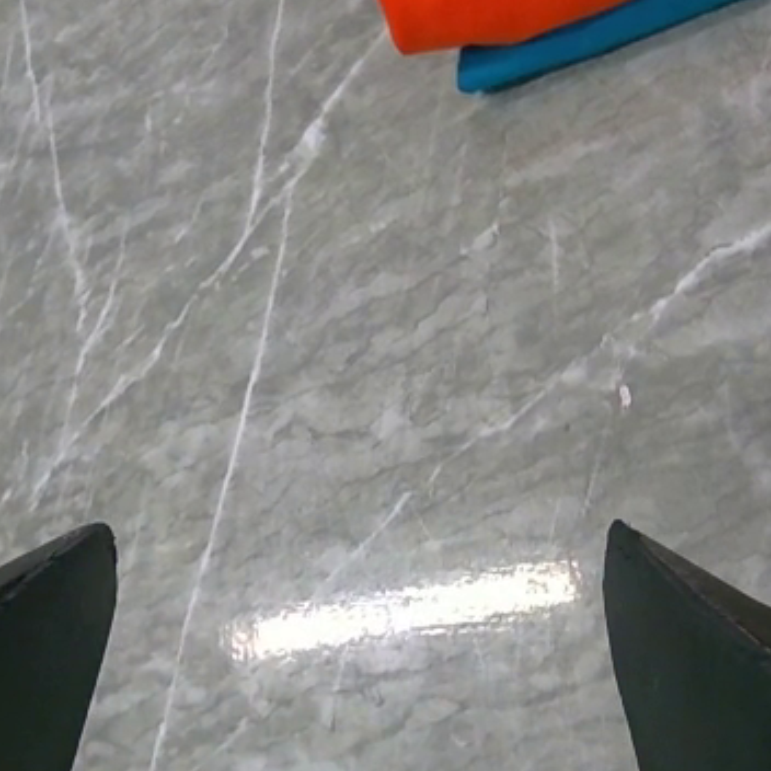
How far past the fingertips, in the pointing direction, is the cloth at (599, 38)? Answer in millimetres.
225 millimetres.
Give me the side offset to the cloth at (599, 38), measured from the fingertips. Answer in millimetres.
Right 79 millimetres.
